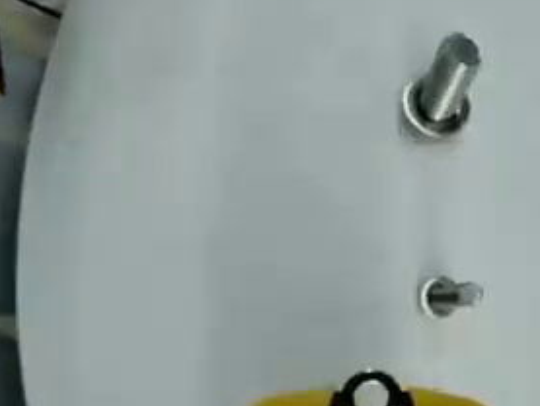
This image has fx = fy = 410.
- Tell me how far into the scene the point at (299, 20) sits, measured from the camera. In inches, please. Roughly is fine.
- 9 in
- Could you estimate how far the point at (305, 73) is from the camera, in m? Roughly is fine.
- 0.23 m
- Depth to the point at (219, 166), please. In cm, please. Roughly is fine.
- 22 cm
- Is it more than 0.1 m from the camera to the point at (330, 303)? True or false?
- True
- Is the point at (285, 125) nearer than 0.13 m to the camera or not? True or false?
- False
